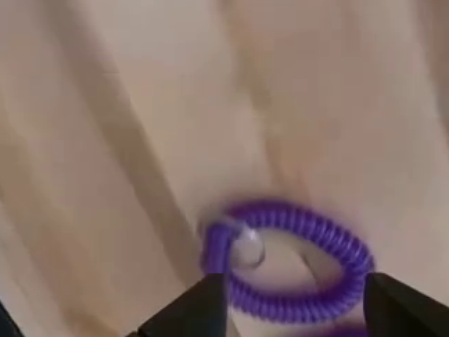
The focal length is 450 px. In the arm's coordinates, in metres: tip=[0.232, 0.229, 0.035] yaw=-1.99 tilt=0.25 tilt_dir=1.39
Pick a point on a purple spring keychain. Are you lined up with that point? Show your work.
Purple spring keychain: at (262, 214)
Spot straight below the gripper: (318, 225)
Error right in the image ≈ -0.017 m
Error up in the image ≈ 0.002 m
Image right, in the arm's axes = (cos(yaw), sin(yaw)) = (cos(-1.99), sin(-1.99)) = (-0.407, -0.913)
Image up, in the arm's axes = (-sin(yaw), cos(yaw)) = (0.913, -0.407)
Move = error right × image right + error up × image up = -0.017 × (-0.407, -0.913) + 0.002 × (0.913, -0.407) = (0.009, 0.015) m
Goal = tip + move = (0.232, 0.229) + (0.009, 0.015) = (0.241, 0.244) m
Length of the move = √(0.009² + 0.015²) = 0.017 m
Lined up (within 0.02 m)? 0.017 < 0.02, so yes
